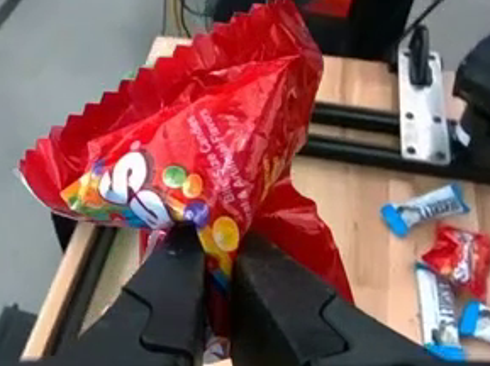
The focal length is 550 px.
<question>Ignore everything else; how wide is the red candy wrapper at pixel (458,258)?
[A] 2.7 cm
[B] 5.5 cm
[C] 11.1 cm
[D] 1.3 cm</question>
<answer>B</answer>
